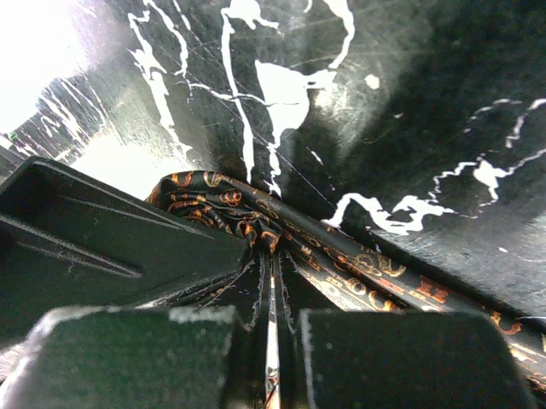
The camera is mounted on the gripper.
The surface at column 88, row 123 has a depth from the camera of 17.2 cm.
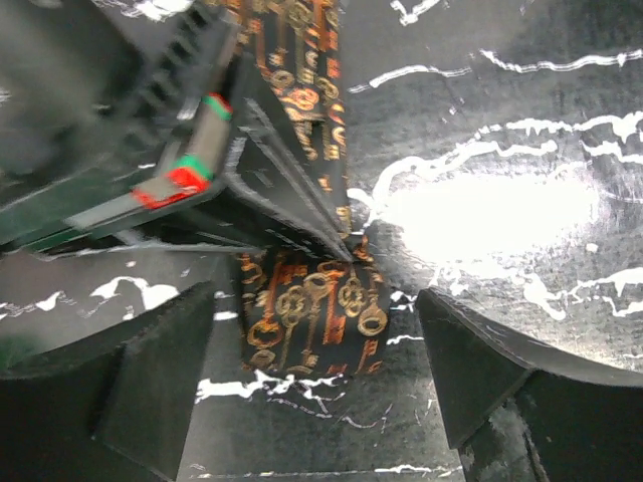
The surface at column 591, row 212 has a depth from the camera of 16.8 cm.
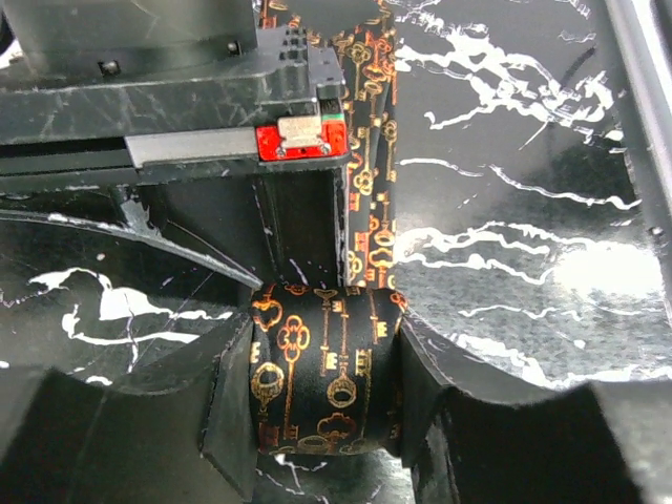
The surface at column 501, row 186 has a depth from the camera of 21.5 cm.
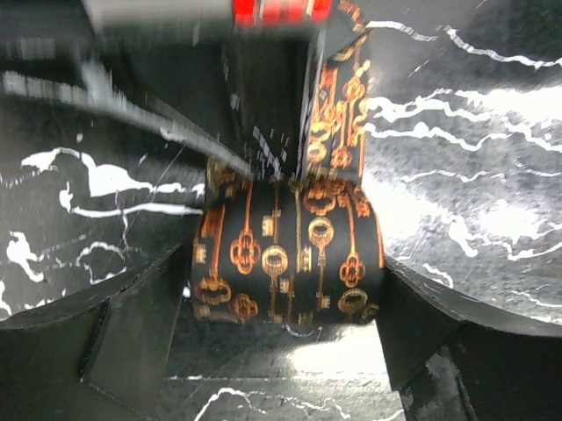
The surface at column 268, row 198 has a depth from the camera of 12.5 cm.
